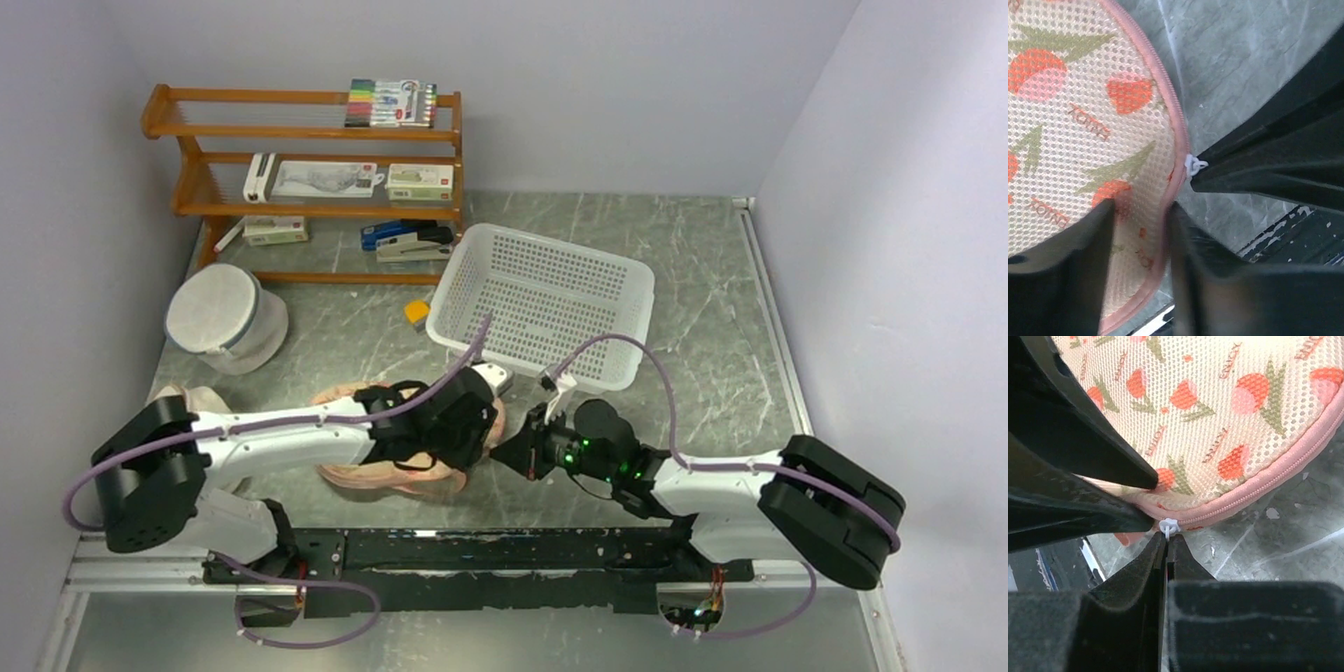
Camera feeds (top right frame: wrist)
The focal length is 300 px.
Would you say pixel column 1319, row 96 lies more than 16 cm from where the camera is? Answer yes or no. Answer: no
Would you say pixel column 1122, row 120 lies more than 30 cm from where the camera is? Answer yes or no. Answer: no
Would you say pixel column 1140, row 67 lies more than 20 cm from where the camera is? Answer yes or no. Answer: no
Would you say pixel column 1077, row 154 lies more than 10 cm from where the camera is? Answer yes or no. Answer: yes
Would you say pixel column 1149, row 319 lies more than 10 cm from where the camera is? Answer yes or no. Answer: yes
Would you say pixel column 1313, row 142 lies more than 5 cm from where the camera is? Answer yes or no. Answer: yes
